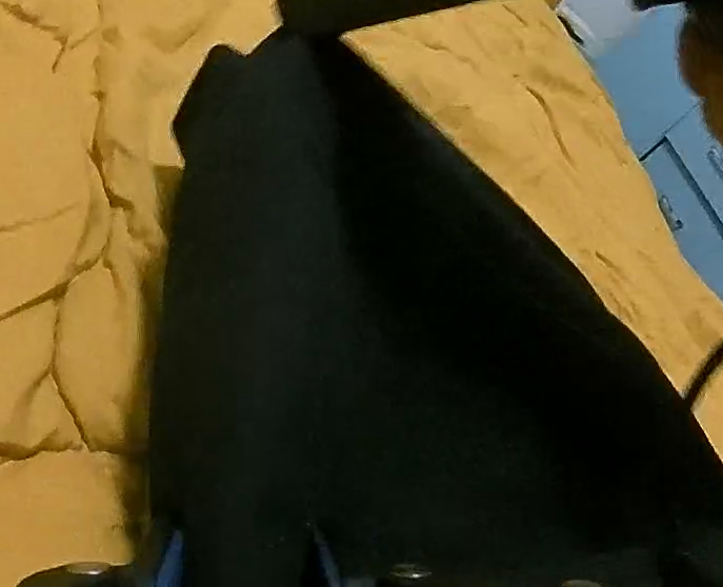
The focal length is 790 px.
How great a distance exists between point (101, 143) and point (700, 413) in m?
0.363

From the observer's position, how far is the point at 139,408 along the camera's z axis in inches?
7.31

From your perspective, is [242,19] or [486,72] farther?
[486,72]

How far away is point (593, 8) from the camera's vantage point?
2.005 metres

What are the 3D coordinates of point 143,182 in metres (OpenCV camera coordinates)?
(-0.068, -0.036, 0.240)

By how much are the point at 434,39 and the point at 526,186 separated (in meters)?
0.150

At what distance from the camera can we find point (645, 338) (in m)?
0.438

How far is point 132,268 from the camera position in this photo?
8.44 inches

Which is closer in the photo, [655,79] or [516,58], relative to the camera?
[516,58]

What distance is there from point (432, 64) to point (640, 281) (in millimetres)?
194

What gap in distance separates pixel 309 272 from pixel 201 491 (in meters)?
0.065

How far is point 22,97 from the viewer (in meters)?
0.228

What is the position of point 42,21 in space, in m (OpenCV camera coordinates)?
(-0.114, -0.102, 0.262)

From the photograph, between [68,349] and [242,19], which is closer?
[68,349]

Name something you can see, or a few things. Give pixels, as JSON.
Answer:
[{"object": "black pants", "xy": [359, 325]}]

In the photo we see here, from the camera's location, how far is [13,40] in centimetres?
24.3

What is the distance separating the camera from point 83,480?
16.4 centimetres

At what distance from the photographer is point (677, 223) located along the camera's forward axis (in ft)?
5.637
